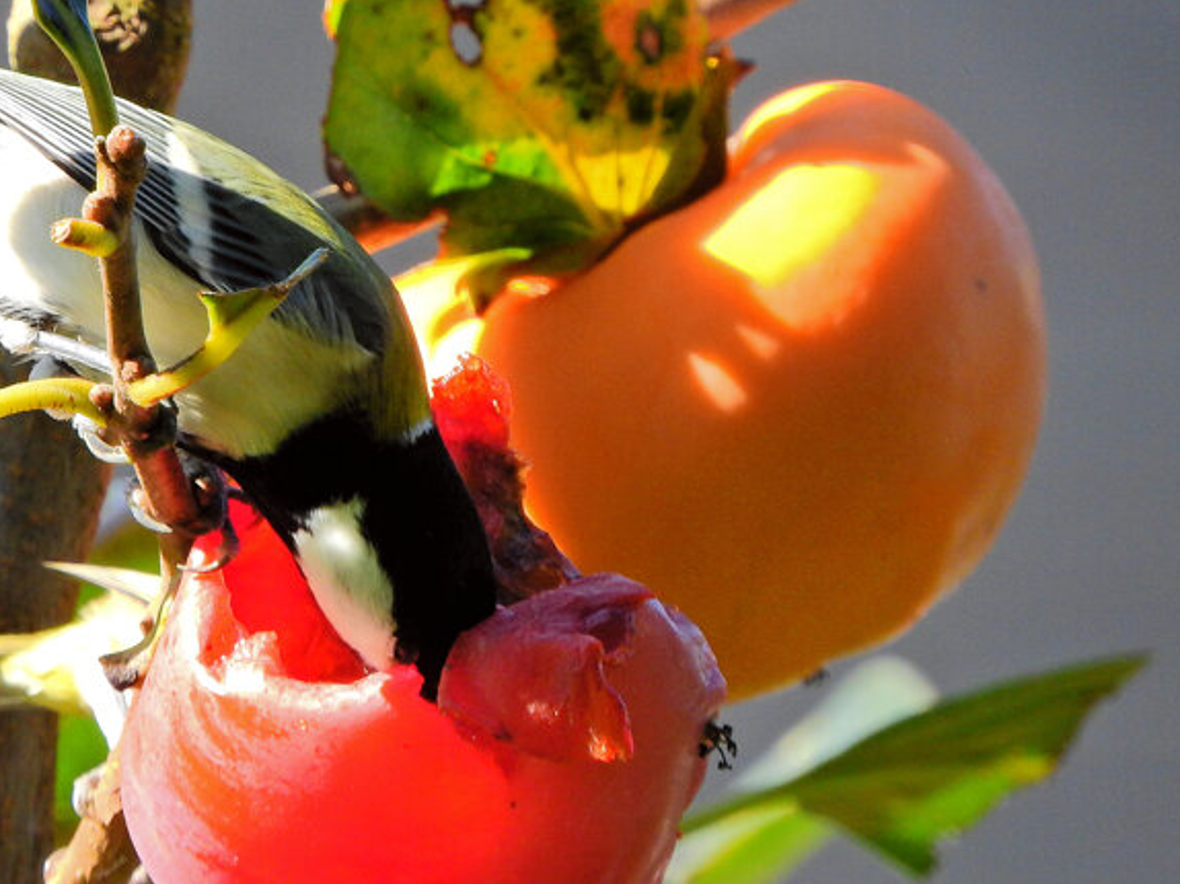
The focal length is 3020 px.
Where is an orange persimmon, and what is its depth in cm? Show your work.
Position in the image: (784, 381)
Opposite edges: (576, 558), (1006, 192)
Span in the image = √((1006 − 576)² + (558 − 192)²) = 565 px
True span ≈ 6.7 cm
Distance = focal length × true span / span in the image = 3020 × 6.7 / 565 = 35.8 cm
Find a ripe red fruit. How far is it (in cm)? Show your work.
Position in the image: (412, 784)
Opposite edges: (126, 788), (702, 771)
Span in the image = √((702 − 126)² + (788 − 771)²) = 576 px
True span ≈ 5.5 cm
Distance = focal length × true span / span in the image = 3020 × 5.5 / 576 = 28.8 cm
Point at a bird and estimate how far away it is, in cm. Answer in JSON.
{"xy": [194, 237], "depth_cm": 36.4}
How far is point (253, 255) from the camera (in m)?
0.365
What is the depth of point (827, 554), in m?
0.354
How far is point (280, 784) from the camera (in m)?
0.287
